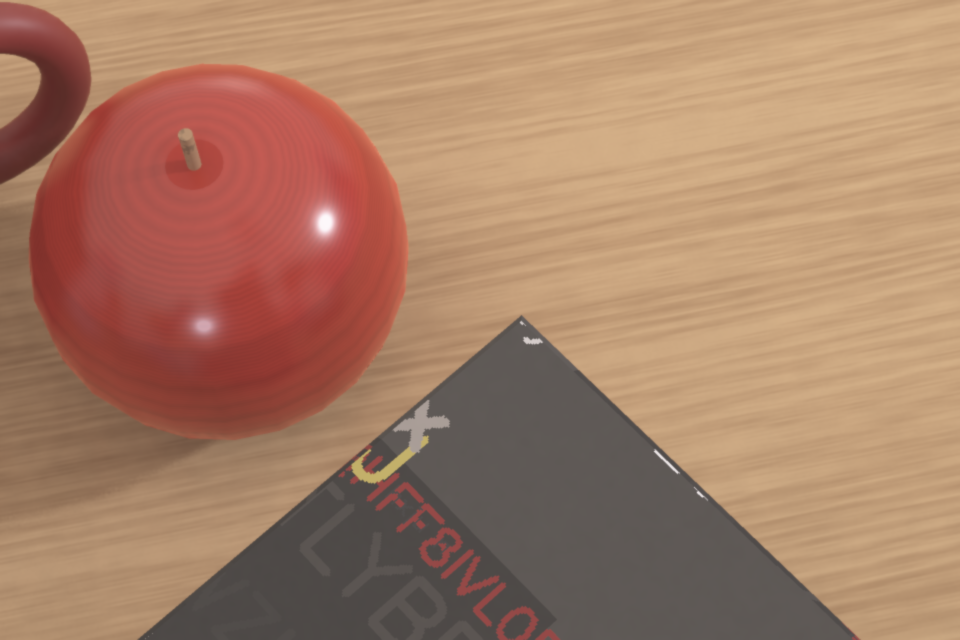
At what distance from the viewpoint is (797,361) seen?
1.300 feet

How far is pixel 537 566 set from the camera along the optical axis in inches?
7.72

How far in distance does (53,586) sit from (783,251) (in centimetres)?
16.4

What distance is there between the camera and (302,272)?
1.123 ft

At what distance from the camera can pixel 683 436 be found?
39.0 centimetres

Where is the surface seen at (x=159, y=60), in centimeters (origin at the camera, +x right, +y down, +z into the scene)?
(-7.2, -5.8, 43.1)

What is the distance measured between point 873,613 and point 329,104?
0.469 ft

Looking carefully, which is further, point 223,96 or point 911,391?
point 911,391

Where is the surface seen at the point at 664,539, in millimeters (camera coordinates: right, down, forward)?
(19, 22, 197)

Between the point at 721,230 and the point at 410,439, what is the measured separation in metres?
0.22

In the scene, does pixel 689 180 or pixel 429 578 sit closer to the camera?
pixel 429 578

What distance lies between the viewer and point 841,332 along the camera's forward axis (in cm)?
39.9

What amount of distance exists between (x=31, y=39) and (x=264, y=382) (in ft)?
0.27

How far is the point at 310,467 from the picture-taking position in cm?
38.8

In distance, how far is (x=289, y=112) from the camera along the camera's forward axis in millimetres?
353

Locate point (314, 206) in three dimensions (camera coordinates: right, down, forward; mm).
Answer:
(-30, -20, 345)

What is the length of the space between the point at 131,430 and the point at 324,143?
81 mm

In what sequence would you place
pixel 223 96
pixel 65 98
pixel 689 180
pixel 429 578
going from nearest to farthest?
pixel 429 578, pixel 223 96, pixel 65 98, pixel 689 180

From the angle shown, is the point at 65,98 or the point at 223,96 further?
the point at 65,98

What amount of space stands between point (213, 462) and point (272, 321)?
0.06m

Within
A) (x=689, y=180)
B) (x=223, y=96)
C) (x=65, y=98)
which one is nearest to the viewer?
(x=223, y=96)

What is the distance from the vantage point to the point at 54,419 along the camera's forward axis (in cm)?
39.4

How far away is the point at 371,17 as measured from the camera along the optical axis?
43.5 centimetres
